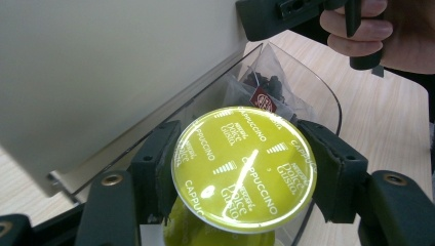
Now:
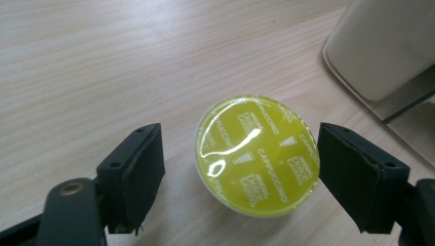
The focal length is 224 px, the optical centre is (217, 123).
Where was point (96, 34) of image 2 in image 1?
out of view
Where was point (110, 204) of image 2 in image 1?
on the gripper
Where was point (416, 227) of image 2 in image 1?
on the gripper
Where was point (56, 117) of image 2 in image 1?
out of view
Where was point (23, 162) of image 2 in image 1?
out of view
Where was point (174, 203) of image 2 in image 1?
out of view
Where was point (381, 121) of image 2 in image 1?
out of view
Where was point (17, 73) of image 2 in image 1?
out of view
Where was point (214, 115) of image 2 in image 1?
moved
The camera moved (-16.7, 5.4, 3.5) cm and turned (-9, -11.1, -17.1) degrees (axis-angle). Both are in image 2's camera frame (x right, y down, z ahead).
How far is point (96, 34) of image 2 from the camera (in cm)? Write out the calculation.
Same point in image 1: out of view, so can't triangulate
Estimated depth ~ 16.1 cm
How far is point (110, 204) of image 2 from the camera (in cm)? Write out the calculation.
Same point in image 1: it moves with the camera, so can't triangulate
Estimated depth ~ 6.4 cm
